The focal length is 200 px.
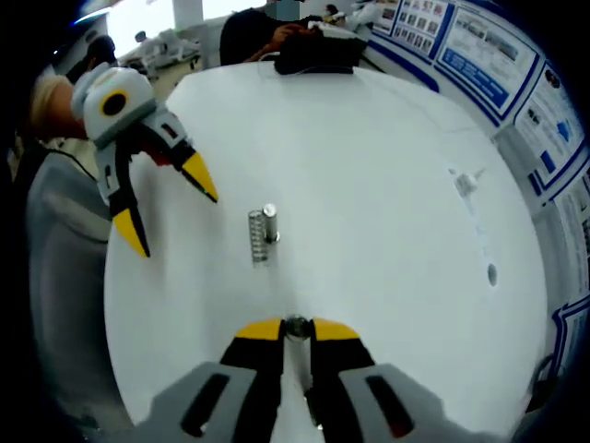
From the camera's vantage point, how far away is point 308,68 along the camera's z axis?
37.7cm

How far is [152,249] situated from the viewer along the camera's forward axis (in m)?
0.181

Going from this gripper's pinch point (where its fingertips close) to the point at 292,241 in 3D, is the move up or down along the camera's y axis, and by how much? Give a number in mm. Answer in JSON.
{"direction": "up", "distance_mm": 47}

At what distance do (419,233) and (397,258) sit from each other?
0.180 ft

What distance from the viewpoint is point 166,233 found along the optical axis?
0.191m

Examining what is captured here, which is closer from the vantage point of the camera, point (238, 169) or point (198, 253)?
point (198, 253)

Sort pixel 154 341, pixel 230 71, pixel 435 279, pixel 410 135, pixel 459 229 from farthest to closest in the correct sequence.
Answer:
pixel 230 71 → pixel 410 135 → pixel 459 229 → pixel 435 279 → pixel 154 341

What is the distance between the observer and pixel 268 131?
27.2 centimetres

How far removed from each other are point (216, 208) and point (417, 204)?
26.7cm

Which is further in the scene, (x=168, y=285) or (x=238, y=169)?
(x=238, y=169)

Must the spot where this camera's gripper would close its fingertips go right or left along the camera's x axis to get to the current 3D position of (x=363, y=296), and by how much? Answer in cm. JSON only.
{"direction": "right", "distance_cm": 6.3}

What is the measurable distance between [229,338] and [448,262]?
284 mm

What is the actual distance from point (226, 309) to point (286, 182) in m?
0.159

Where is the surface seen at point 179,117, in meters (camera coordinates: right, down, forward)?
(-0.236, -0.218, 0.285)

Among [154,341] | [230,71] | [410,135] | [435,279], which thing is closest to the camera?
[154,341]

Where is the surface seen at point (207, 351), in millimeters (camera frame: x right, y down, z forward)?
(-88, 120, 146)

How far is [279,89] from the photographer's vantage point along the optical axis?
1.119ft

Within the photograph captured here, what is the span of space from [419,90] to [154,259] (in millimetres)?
874

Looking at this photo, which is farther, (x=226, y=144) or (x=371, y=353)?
(x=226, y=144)

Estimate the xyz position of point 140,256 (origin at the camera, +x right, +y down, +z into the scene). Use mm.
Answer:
(-190, 34, 175)

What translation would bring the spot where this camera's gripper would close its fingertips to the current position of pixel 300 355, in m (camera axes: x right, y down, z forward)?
(-0.002, 0.059, 0.029)

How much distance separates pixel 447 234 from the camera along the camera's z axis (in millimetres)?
224

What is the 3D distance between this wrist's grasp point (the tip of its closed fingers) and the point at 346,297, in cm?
7.1

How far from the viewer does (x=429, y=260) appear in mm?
205

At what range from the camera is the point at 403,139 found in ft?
0.990

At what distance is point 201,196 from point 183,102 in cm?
29.3

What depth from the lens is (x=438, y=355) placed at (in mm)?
153
